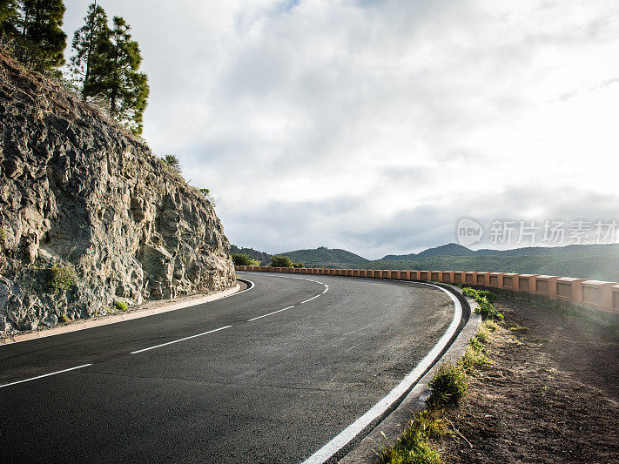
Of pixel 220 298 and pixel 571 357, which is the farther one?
pixel 220 298

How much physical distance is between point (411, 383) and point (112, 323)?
956cm

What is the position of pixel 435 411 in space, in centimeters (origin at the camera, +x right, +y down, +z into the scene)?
(130, 185, 392)

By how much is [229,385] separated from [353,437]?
225cm

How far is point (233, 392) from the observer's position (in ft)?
16.0

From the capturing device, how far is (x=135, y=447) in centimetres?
348

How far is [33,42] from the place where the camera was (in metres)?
19.9

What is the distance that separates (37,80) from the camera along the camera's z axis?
1339 cm

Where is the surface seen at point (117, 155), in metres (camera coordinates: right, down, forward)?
(-7.86, -3.13, 15.32)

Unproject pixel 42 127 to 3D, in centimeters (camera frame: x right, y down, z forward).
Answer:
(-871, -340, 1212)

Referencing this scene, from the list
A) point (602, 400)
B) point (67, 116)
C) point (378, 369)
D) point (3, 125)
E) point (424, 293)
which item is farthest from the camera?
point (424, 293)

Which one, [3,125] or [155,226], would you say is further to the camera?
[155,226]

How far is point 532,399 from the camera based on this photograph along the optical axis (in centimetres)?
441

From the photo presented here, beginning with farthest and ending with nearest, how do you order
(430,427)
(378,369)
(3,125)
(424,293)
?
(424,293) > (3,125) > (378,369) > (430,427)

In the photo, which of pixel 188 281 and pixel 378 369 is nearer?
pixel 378 369

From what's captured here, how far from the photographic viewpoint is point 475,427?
146 inches

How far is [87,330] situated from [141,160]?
9.21 meters

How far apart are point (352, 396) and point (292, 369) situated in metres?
1.45

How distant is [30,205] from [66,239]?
4.88 ft

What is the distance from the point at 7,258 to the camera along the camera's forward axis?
10.0 m

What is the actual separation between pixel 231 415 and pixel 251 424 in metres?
0.35

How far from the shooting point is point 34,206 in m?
11.2

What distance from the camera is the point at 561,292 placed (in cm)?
1149
